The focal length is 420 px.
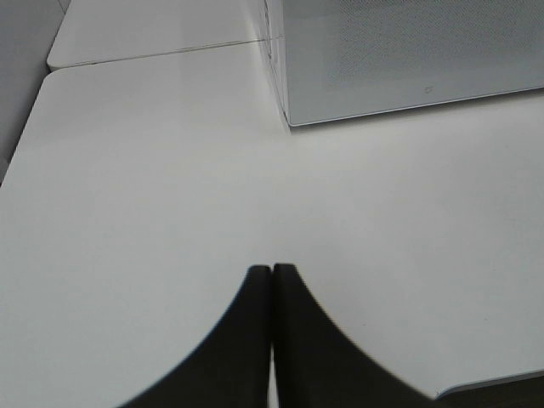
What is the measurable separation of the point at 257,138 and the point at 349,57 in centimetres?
15.3

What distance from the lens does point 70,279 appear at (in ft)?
1.404

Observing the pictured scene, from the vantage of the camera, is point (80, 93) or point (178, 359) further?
point (80, 93)

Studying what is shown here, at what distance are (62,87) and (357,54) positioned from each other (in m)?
0.469

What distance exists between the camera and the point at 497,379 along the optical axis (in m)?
0.332

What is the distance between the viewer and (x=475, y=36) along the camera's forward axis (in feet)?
1.553

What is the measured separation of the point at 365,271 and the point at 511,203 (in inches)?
6.89

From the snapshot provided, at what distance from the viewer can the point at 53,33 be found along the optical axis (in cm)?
77.7

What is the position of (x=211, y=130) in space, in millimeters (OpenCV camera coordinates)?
(-80, -74, 567)

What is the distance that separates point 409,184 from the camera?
46.9 centimetres

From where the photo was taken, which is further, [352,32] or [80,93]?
[80,93]

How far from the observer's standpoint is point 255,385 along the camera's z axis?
0.209ft

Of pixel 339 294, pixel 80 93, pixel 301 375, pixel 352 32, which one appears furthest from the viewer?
pixel 80 93

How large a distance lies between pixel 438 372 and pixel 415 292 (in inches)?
2.72

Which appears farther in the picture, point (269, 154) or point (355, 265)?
point (269, 154)

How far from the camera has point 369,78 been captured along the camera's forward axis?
0.498 meters

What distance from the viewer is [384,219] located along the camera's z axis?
0.440 m

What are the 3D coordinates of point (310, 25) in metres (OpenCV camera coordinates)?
(0.041, -0.166, 0.435)

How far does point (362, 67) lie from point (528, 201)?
226 millimetres

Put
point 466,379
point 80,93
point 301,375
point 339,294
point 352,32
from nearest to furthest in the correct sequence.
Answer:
point 301,375 → point 466,379 → point 339,294 → point 352,32 → point 80,93

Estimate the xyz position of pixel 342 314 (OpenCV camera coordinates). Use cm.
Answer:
(6.4, 11.5, 37.8)

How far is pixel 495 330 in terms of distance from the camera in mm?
355

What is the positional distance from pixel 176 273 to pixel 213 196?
10.3 cm
